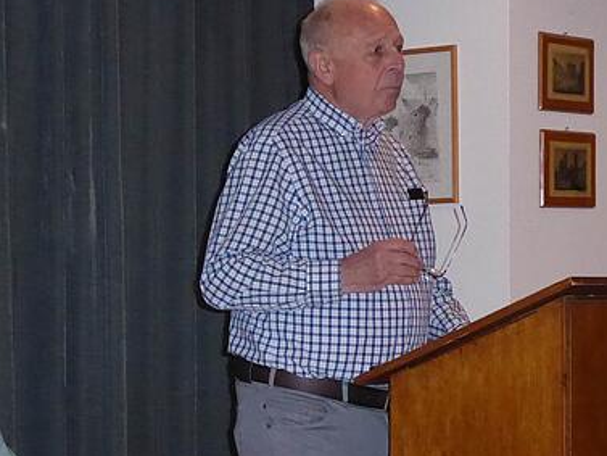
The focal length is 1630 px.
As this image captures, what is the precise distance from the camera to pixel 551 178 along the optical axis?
502 centimetres

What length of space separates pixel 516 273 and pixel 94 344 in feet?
4.22

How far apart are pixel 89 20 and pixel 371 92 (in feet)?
3.73

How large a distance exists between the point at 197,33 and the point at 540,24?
1.04 m

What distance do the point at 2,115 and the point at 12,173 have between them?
0.16 m

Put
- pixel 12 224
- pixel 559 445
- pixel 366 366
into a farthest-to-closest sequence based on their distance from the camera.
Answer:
1. pixel 12 224
2. pixel 366 366
3. pixel 559 445

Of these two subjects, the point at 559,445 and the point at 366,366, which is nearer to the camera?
the point at 559,445

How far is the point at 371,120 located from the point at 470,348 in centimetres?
87

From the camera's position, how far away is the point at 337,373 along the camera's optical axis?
11.7 feet

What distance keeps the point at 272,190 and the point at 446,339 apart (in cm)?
72

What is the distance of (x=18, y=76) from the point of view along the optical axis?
433 cm

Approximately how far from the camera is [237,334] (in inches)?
146

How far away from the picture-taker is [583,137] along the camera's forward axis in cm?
517

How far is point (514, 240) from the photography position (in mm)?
4898

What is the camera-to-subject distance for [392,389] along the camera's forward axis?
3211 mm

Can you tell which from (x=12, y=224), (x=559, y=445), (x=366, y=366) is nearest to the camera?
(x=559, y=445)

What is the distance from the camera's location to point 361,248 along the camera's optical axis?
364 centimetres

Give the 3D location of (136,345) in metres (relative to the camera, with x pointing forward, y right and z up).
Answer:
(4.68, -0.48, -0.34)

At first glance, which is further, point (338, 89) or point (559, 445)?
point (338, 89)

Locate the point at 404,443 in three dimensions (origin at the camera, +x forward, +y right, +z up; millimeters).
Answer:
(3176, 196, -418)

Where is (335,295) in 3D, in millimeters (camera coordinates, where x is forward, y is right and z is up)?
(3508, 69, -145)

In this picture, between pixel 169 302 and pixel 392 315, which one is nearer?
pixel 392 315

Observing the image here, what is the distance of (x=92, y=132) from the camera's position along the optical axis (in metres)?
4.55
